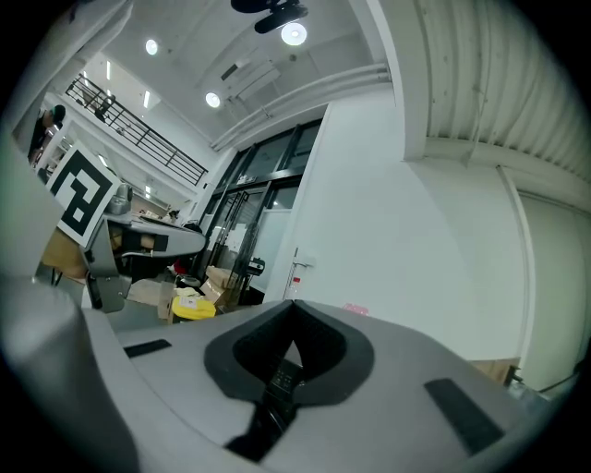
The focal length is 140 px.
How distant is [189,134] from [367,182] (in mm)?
6191

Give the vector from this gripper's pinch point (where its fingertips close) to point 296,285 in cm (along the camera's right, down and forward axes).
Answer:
(1.0, 17.2, 48.4)

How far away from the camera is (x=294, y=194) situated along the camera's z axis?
222.0 cm

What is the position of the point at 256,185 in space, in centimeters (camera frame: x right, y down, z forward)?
(-80.3, -98.0, 266.1)

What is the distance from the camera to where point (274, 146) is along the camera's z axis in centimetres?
334.4

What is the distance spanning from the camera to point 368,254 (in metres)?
0.984

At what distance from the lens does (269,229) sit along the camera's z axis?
6.925ft

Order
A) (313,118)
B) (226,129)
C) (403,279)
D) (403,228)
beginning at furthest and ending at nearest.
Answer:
1. (226,129)
2. (313,118)
3. (403,228)
4. (403,279)

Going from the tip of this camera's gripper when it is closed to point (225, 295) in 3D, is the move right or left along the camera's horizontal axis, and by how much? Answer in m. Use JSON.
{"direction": "left", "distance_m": 0.765}

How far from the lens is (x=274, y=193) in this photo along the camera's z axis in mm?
2486

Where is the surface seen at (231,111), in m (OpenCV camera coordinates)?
(-2.079, -3.934, 3.363)

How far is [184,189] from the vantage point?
395.9 cm

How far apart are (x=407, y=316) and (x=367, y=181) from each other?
1.163m

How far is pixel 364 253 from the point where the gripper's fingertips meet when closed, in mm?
1049

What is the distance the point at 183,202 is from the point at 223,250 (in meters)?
4.147

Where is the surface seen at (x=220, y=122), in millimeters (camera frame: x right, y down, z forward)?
(-2710, -3985, 3817)

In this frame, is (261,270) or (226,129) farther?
(226,129)

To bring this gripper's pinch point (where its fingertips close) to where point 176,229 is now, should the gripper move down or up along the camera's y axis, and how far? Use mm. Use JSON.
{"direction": "up", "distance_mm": 58}

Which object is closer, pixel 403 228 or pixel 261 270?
pixel 403 228

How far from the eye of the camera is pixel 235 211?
2.707m

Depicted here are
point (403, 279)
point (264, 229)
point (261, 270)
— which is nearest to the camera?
point (403, 279)

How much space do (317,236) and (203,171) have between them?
5.445m

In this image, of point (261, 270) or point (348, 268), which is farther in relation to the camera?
point (261, 270)

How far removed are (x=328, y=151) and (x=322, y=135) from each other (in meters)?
0.480

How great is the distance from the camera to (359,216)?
3.697 ft

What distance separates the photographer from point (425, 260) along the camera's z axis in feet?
2.478

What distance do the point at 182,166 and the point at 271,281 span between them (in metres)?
5.298
